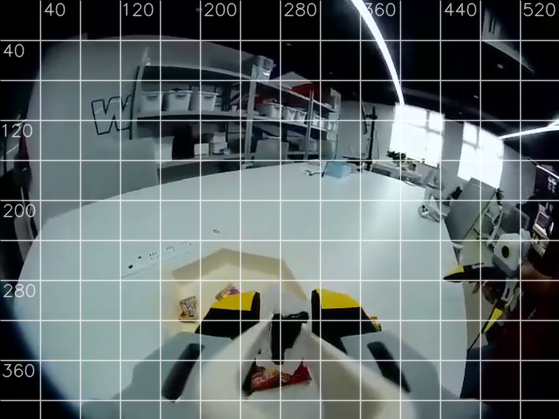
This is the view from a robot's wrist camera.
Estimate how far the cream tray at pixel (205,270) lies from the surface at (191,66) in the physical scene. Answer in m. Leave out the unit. 2.05
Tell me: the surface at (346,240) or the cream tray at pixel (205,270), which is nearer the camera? cream tray at pixel (205,270)
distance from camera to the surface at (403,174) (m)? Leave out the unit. 2.43
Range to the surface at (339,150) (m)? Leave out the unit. 5.09
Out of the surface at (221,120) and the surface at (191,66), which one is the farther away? surface at (221,120)
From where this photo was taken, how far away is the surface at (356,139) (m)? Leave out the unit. 4.71
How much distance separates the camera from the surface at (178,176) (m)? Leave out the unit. 2.22
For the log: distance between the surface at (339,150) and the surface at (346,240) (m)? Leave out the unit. 5.21
